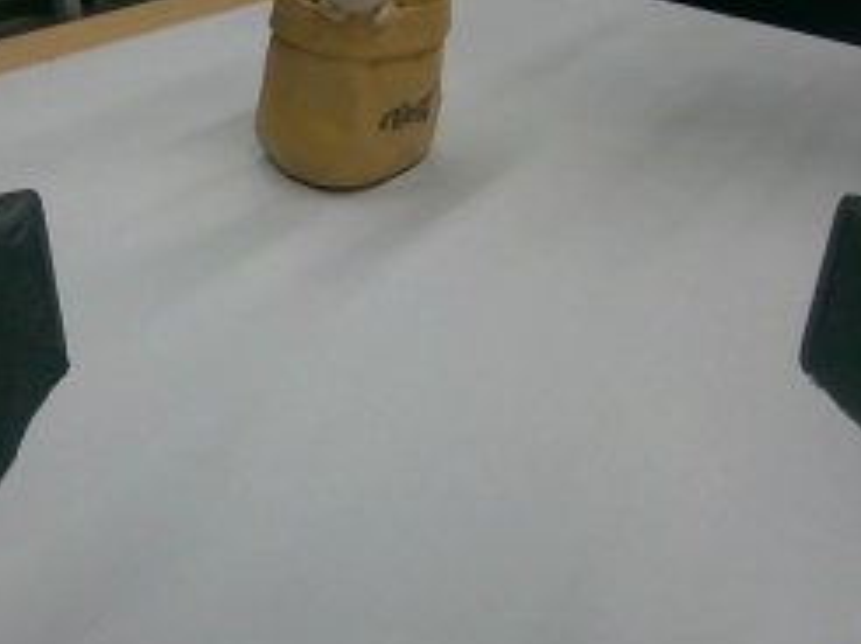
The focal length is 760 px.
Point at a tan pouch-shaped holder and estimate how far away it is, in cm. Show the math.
Location: (348, 92)
Edge pixels: (266, 64), (440, 86)
Size in the image = sqrt((440 - 266)^2 + (86 - 64)^2) = 175 px
Real size ≈ 7.4 cm
Distance from the camera = focal length * real size / size in the image = 760 * 7.4 / 175 = 32.1 cm
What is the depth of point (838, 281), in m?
0.08
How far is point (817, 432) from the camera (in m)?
0.23
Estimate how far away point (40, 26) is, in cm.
186.6
